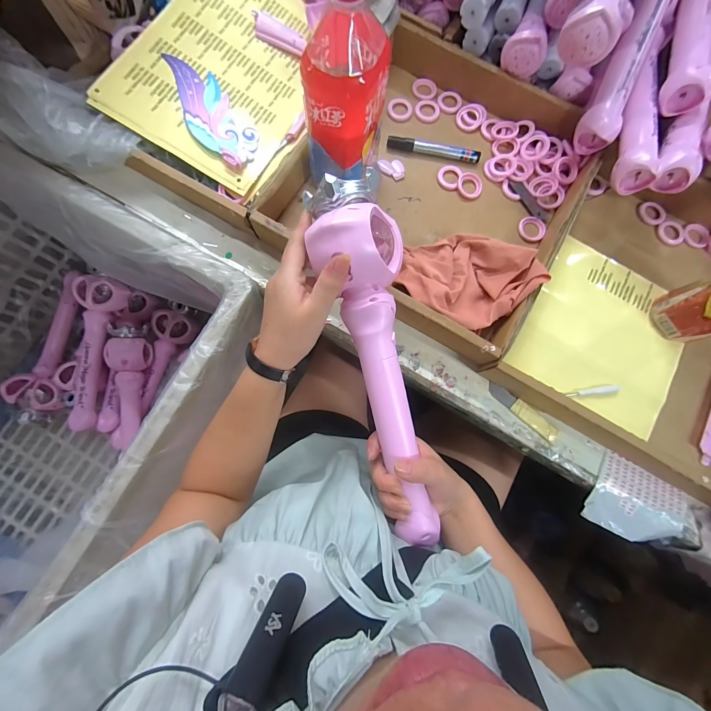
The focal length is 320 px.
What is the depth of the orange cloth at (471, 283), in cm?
40.2
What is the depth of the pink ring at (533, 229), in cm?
45.1
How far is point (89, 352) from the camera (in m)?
0.666
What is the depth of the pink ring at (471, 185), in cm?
45.7
